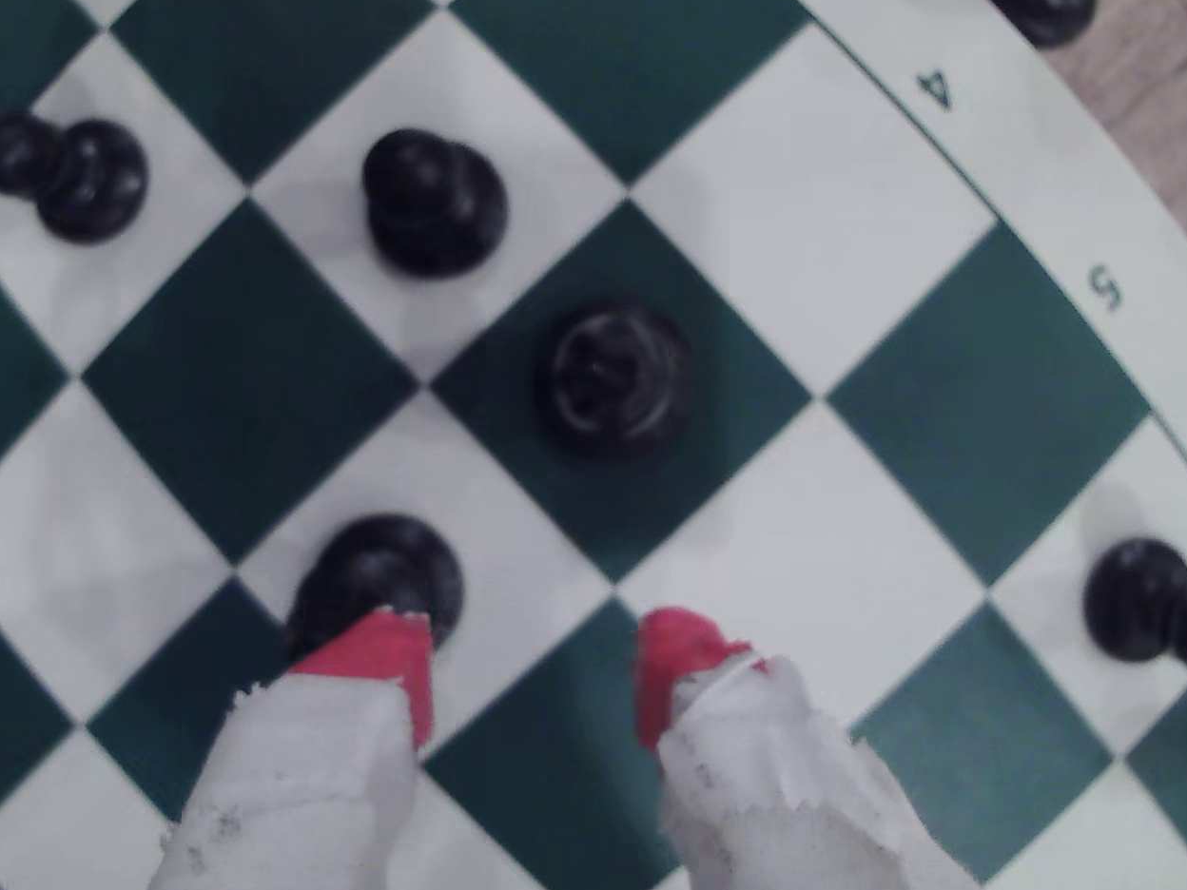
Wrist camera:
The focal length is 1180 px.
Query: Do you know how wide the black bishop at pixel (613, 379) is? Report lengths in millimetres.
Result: approximately 18mm
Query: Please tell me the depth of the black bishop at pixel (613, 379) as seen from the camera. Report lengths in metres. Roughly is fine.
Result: approximately 0.14m
